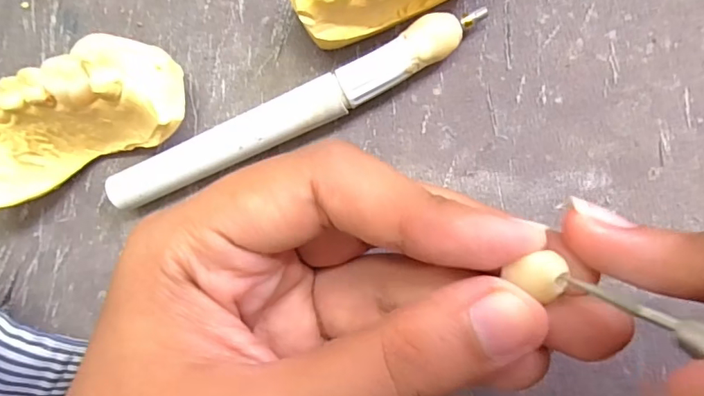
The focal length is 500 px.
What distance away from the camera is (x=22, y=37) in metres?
0.154

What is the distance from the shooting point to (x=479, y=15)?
0.437 feet

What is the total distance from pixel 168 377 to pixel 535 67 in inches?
4.62

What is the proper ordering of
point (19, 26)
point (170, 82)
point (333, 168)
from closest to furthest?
point (333, 168) → point (170, 82) → point (19, 26)

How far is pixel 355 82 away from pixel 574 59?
59mm

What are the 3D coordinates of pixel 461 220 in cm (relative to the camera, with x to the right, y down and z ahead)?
(1.9, 0.4, 8.9)

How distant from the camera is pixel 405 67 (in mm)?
131

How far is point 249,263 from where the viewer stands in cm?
10.2

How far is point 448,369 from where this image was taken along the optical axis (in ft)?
0.290

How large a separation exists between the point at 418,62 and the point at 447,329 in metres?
0.072

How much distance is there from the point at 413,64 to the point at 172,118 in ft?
0.214

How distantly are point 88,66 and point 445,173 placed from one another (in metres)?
0.099

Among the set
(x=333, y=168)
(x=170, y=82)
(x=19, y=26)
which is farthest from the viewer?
(x=19, y=26)

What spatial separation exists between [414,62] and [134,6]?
8.8cm

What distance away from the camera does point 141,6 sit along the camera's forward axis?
0.149 meters

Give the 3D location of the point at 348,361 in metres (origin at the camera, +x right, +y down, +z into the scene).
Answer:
(-0.001, 0.028, 0.087)

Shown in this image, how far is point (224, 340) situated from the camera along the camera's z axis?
100mm

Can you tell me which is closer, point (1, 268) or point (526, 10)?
point (526, 10)

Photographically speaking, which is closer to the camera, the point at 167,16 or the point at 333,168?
the point at 333,168

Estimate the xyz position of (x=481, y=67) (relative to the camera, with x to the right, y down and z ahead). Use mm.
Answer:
(36, -36, 139)

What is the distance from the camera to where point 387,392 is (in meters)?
0.085

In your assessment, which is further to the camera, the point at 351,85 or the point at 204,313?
the point at 351,85

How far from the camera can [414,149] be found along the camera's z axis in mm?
143
